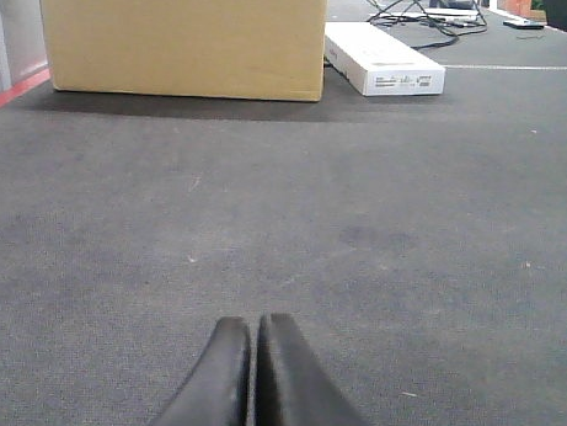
Farther one, the surface at (299, 371) or the surface at (547, 47)?
the surface at (547, 47)
The surface at (79, 67) is it farther from camera than the surface at (423, 222)?
yes
Need depth of the surface at (174, 333) from the camera. Round it.
41cm
I need to know which of the surface at (424, 92) and the surface at (434, 154) is farther from the camera.
the surface at (424, 92)
Say how far the surface at (174, 333) is from the surface at (423, 222). Round it.
28cm
Please give distance of the surface at (299, 371) from the surface at (424, 92). Round it.
102cm
